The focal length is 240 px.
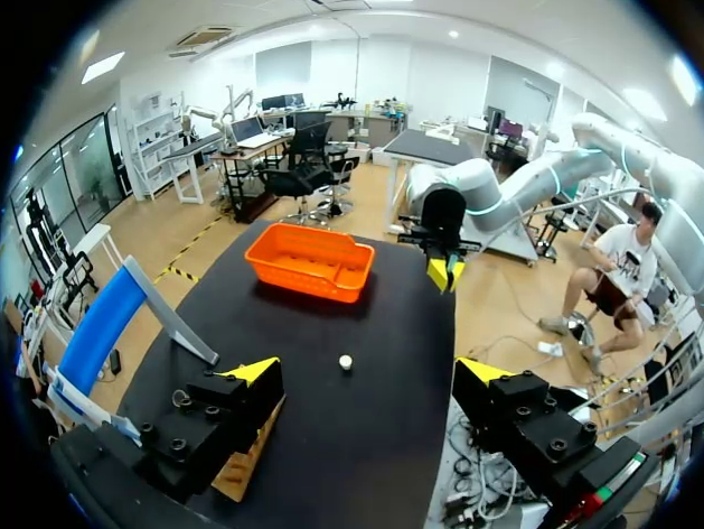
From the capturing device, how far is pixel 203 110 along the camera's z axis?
1781 mm

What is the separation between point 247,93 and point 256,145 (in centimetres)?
157.3

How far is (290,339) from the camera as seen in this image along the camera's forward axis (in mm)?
475

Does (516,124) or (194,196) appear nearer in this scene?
(194,196)

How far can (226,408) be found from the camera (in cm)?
5.8

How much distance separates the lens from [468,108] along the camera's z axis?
3.575m

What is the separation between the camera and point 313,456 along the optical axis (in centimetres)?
29.9

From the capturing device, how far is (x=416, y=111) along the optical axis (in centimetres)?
397.0

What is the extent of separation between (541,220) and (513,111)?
2.681m

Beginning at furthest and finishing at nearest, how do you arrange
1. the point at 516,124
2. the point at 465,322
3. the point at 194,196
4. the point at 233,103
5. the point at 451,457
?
the point at 516,124, the point at 194,196, the point at 233,103, the point at 465,322, the point at 451,457

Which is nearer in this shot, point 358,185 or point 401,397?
point 401,397

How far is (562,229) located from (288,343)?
2697mm

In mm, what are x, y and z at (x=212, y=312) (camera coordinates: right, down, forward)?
(-351, 114, 513)

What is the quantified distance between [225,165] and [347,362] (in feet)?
6.894

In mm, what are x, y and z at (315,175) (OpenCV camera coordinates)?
(-289, -684, 1728)

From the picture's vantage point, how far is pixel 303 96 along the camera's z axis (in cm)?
440.4

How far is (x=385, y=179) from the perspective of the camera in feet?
9.999
